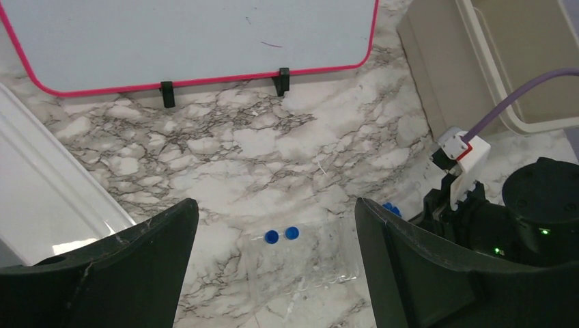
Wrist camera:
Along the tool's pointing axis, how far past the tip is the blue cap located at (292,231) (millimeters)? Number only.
61
